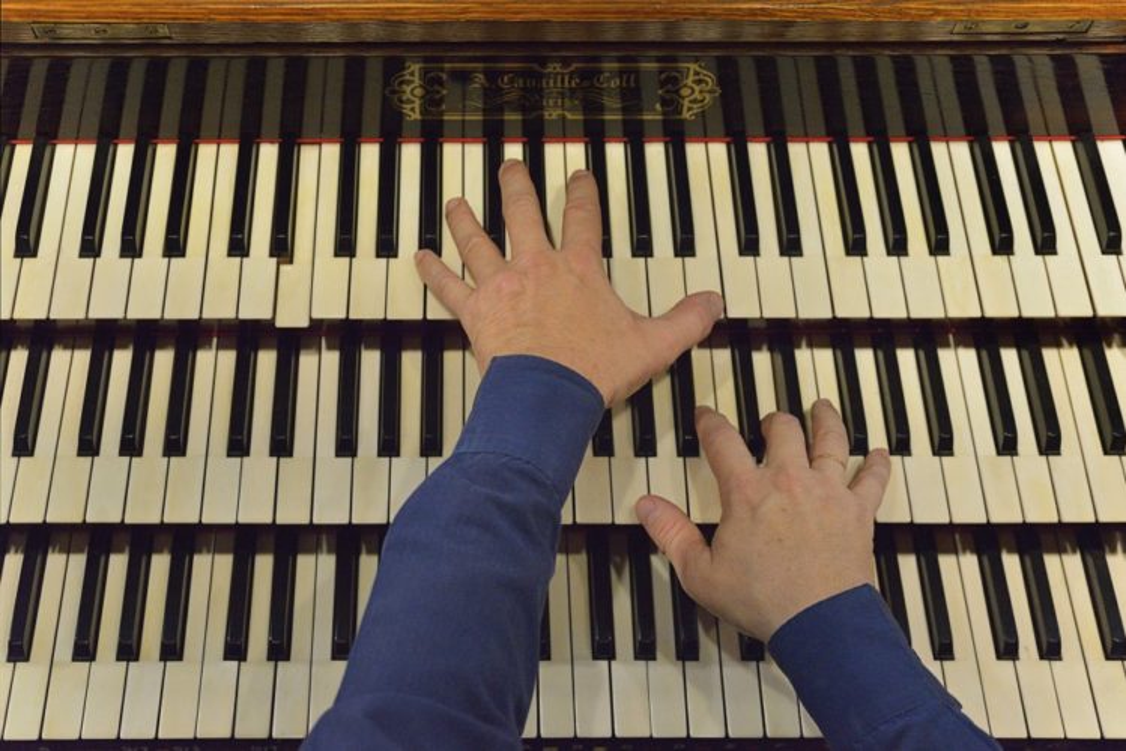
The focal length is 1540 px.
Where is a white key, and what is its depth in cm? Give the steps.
Pixel: (298, 648)
Edge pixels: (287, 736), (310, 532)
Span in pixels = √((310 - 287)² + (736 - 532)²) = 205 px
Real span ≈ 12.6 cm
Distance from the camera = focal length · real span / span in pixels = 1540 · 12.6 / 205 = 94.7 cm
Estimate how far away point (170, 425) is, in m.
0.963
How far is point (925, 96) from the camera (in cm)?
97.1
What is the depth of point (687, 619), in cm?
95.8
